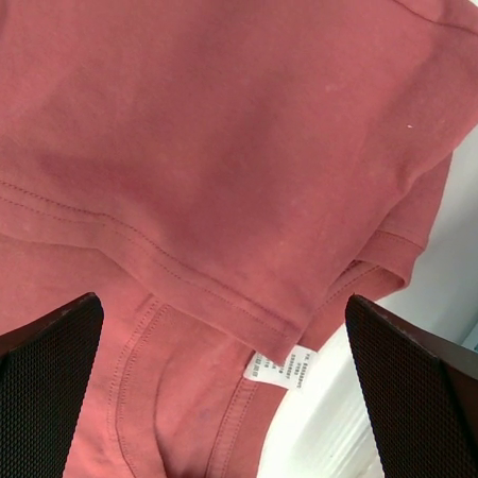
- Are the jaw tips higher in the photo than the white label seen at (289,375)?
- yes
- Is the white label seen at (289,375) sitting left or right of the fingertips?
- right
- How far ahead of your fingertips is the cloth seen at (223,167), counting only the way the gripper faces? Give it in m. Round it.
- 0.07 metres
